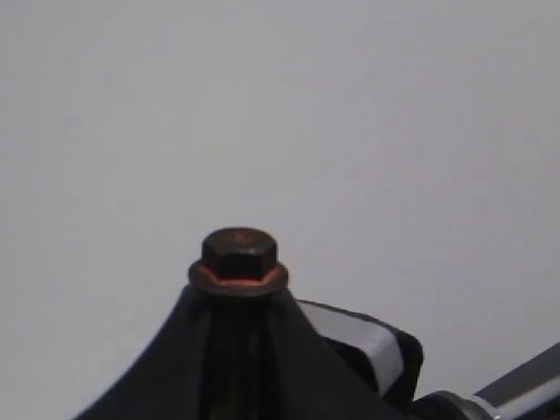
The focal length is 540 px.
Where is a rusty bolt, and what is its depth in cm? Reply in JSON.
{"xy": [238, 263], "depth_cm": 10.5}
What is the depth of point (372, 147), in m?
0.585
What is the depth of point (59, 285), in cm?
68.6
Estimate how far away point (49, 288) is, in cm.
69.0
